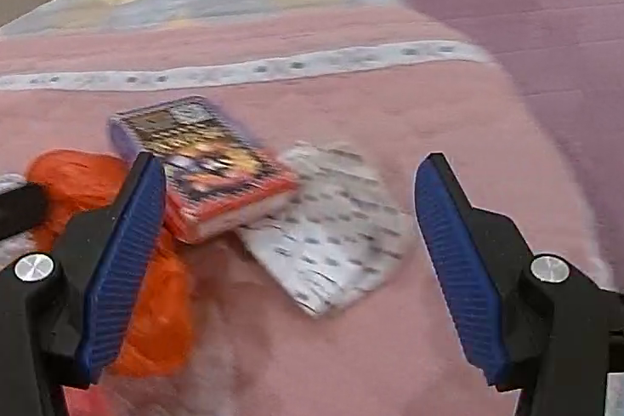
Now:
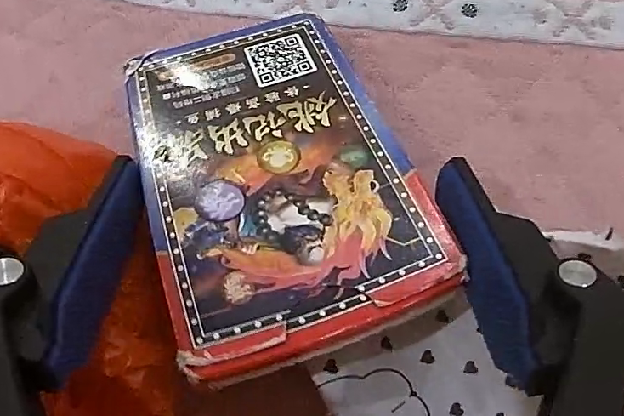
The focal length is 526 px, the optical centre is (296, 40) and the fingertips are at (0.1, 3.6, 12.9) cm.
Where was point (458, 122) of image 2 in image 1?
[296, 117]
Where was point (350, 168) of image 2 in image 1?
[235, 148]
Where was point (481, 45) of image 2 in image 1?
[305, 81]
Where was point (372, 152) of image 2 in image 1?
[242, 143]
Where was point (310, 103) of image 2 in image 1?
[209, 128]
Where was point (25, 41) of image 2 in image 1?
[50, 122]
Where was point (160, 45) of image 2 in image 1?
[130, 109]
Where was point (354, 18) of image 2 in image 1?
[239, 79]
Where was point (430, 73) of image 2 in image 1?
[279, 98]
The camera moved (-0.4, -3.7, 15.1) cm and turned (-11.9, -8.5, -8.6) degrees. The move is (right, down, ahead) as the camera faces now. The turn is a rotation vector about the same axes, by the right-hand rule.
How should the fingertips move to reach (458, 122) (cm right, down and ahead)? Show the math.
In image 1: (296, 117)
Lens distortion: small
Without the rotation = (296, 117) rotated by (11.9, 8.5, 8.6) degrees = (371, 13)
Parallax in y = 13 - 122 = -109 px
Pixels from centre = 13 - 40 = -27 px
Depth = (focal length * move down - pixels from centre * move ahead) / parallax = (526 * (-3.7) - (-27) * 15.1) / (-109) = (-1946.2 - (-407.7)) / (-109) = -1538.5 / (-109) = 14.1 cm
Right of the camera: about 4.6 cm
Down from the camera: about 2.3 cm
From the fingertips = (right, down, depth) - fingertips = (4.6, 2.3, 14.1) - (0.1, 3.6, 12.9) = (4.5, -1.3, 1.2) cm
Would closing now pinch that exact spot? maybe
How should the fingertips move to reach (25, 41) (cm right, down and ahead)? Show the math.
In image 1: (50, 122)
Lens distortion: significant, but it mostly cancels in the depth
Without the rotation = (50, 122) rotated by (11.9, 8.5, 8.6) degrees = (139, -19)
Parallax in x = 139 - 25 = 114 px
Pixels from centre = 139 - 296 = -157 px
Depth = (focal length * move right - pixels from centre * move ahead) / parallax = (526 * (-0.4) - (-157) * 15.1) / 114 = (-210.4 - (-2370.7)) / 114 = 2160.3 / 114 = 19.0 cm
Right of the camera: about -10.8 cm
Down from the camera: about 0.0 cm
From the fingertips = (right, down, depth) - fingertips = (-10.8, 0.0, 19.0) - (0.1, 3.6, 12.9) = (-10.9, -3.6, 6.1) cm
Would closing now pinch that exact spot? no
